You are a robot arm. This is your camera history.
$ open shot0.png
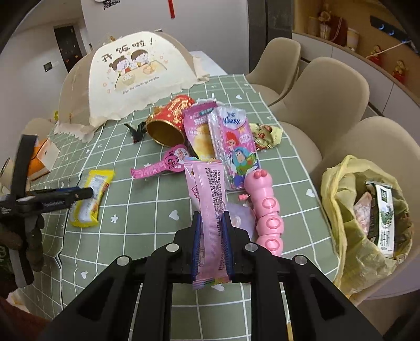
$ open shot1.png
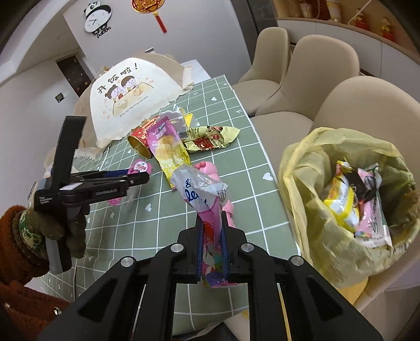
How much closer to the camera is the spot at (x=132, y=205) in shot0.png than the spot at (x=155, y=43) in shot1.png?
108.0 centimetres
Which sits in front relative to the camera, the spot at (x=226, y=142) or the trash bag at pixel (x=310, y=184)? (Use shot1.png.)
the trash bag at pixel (x=310, y=184)
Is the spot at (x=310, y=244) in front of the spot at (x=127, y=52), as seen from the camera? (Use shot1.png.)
yes
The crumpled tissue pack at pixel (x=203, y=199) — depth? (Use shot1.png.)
roughly 9.9 centimetres
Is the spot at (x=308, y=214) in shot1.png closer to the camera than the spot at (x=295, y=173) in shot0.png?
yes
